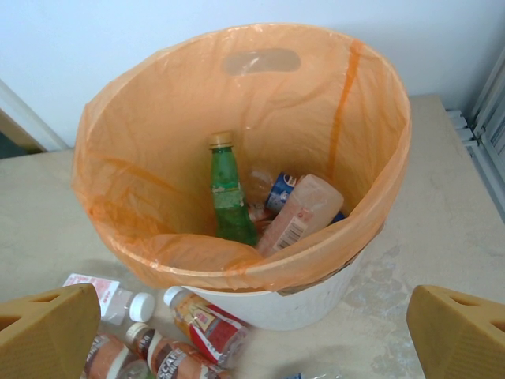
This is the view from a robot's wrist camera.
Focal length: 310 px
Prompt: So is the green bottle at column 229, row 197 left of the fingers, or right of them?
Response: left

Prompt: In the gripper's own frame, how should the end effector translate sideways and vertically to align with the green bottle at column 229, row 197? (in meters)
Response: 0.030m left, 0.111m down

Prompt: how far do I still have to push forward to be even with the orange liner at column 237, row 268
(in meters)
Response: approx. 0.067m

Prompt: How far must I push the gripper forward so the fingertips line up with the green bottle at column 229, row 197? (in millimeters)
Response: approx. 268mm

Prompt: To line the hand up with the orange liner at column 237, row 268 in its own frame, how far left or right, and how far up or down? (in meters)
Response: 0.009m left, 0.047m down

